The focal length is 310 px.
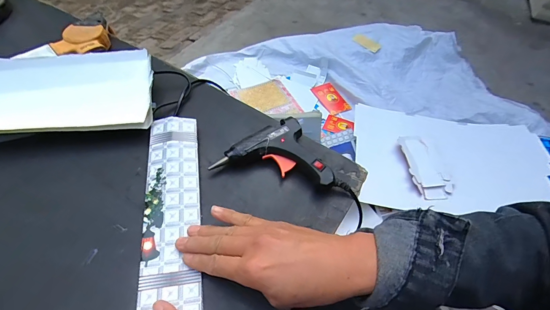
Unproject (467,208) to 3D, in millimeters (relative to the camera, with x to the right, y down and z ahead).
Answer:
(499, 137, 793)

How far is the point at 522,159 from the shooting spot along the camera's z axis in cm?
86.5

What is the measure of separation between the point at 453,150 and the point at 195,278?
2.863ft

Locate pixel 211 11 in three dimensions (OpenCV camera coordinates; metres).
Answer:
(-0.318, -0.718, 1.534)

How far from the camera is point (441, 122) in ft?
3.287

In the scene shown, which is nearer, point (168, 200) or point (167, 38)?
point (168, 200)

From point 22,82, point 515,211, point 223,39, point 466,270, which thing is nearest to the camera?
point 466,270

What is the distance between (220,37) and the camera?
137.0 centimetres

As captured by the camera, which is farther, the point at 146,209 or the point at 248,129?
the point at 248,129

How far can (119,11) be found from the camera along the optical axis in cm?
163.1

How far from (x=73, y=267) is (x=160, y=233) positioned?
0.283 ft

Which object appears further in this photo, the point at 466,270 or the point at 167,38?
the point at 167,38

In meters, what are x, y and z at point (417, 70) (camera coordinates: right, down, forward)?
(0.597, -0.354, 1.278)

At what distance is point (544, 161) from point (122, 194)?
1.047 m

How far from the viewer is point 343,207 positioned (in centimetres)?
35.1

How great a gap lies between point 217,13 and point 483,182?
1.346m

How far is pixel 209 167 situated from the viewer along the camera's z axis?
0.362 m

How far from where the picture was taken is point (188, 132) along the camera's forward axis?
0.384 meters

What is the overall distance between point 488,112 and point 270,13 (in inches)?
40.15

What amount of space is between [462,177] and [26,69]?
971mm

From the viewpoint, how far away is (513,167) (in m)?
0.846

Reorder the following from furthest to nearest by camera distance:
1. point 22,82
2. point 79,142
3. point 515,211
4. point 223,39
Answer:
point 223,39
point 22,82
point 79,142
point 515,211

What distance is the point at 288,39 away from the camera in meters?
1.271
